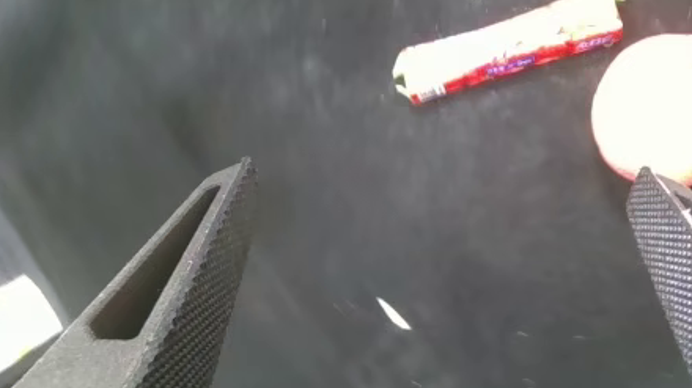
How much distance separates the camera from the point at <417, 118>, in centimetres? I'd estimate 32.1 centimetres.
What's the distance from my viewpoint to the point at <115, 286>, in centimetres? That's 9.0 centimetres.
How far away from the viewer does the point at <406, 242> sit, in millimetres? It's 305 millimetres away.
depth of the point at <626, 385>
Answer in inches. I'd say 9.4 inches.
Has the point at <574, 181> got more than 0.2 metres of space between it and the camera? Yes.
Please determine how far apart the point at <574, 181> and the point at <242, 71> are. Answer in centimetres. About 24.6 centimetres apart.
